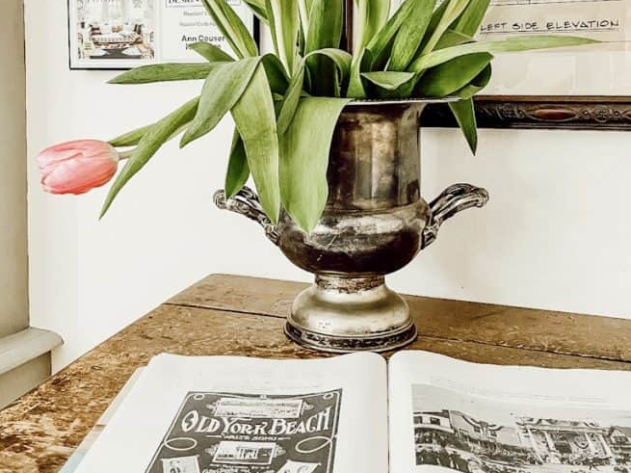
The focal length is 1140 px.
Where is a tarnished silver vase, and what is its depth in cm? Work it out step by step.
Pixel: (362, 229)
Edges: (327, 350), (400, 101)
Apparent size = √((400 − 327)² + (350 − 101)²) = 259 px
Actual size ≈ 23.4 cm
Distance = focal length × actual size ÷ apparent size = 1140 × 23.4 ÷ 259 = 103.0 cm
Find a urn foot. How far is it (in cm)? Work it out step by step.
Pixel: (350, 315)
Edges: (289, 312), (411, 318)
Apparent size = √((411 − 289)² + (318 − 312)²) = 122 px
Actual size ≈ 11.3 cm
Distance = focal length × actual size ÷ apparent size = 1140 × 11.3 ÷ 122 = 105.6 cm
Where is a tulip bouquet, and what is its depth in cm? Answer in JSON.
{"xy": [312, 18], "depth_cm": 102.0}
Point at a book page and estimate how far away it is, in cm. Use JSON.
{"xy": [227, 471], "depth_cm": 81.8}
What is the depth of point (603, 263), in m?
1.188
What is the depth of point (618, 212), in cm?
117.7
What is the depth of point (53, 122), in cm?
142.8
